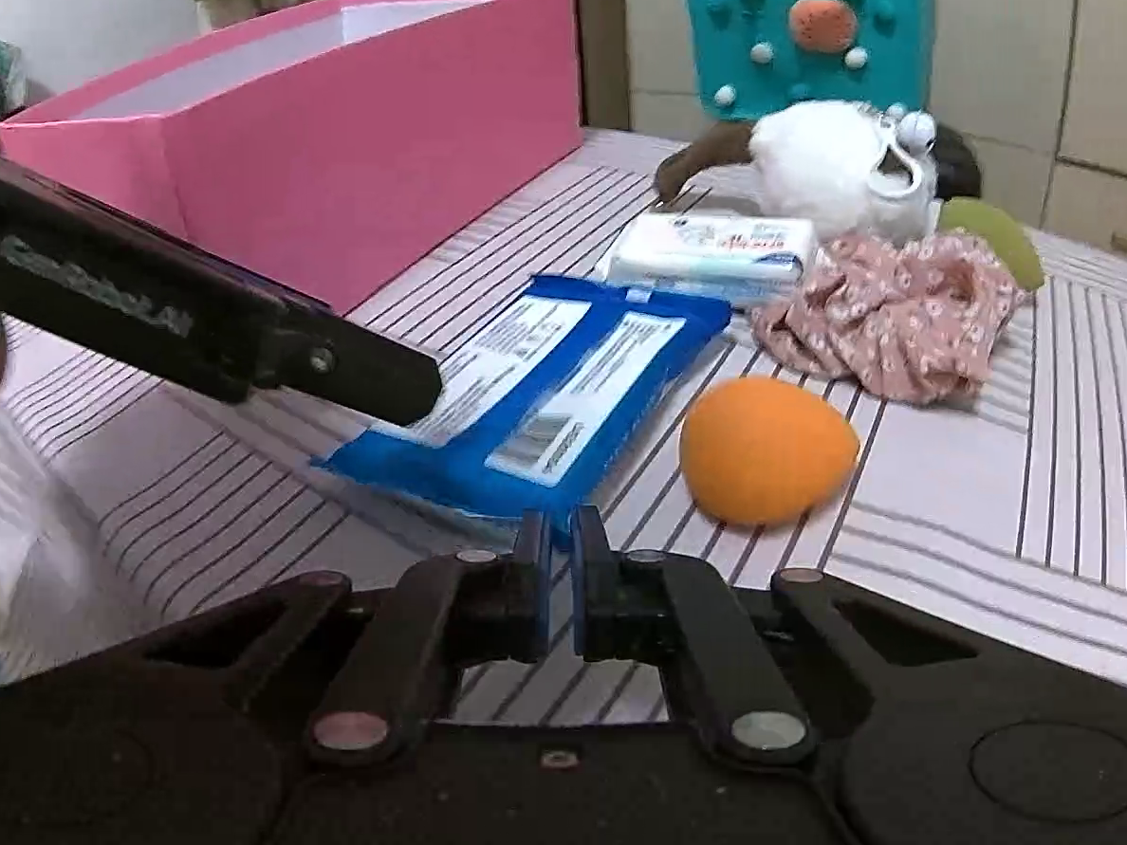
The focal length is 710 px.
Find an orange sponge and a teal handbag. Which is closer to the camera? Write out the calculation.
Orange sponge: pixel (766, 449), depth ≈ 17.4 cm
Teal handbag: pixel (786, 25), depth ≈ 76.6 cm
Depths: 17.4 < 76.6
Closer: orange sponge
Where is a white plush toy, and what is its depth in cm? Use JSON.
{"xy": [844, 166], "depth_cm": 27.1}
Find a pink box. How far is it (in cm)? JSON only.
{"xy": [323, 140], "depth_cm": 25.6}
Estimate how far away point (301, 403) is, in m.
0.25
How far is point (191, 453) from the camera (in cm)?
22.8
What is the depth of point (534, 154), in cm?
39.7
